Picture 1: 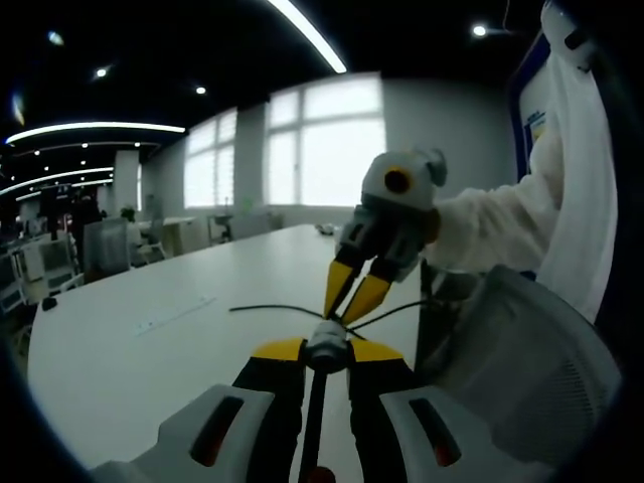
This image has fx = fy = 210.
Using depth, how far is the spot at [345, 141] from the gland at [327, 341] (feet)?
8.1 ft
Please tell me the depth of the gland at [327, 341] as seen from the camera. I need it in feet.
0.3 ft
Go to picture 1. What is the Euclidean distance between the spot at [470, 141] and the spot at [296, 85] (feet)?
7.4 ft
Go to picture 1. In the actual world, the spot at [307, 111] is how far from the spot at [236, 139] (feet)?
4.0 ft
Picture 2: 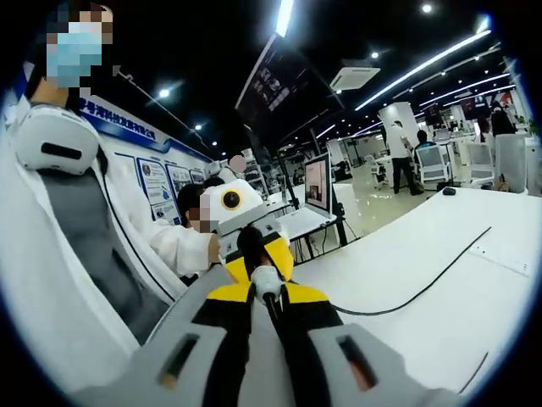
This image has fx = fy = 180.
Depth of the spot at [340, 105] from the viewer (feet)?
1.5 ft
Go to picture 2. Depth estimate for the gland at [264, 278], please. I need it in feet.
0.4 ft
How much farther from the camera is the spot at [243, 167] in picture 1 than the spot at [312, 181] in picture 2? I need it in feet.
6.6 ft
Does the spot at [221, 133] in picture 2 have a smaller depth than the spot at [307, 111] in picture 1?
no
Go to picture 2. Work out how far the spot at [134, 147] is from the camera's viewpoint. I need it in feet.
5.7 ft
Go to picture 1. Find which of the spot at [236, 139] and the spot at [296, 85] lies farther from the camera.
the spot at [236, 139]
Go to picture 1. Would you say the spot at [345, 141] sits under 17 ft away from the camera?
yes
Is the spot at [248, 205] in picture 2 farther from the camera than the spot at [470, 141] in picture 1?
no
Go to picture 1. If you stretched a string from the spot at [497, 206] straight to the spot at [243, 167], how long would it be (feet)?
10.4 ft
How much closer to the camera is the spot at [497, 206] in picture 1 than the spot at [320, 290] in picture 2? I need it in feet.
0.8 ft
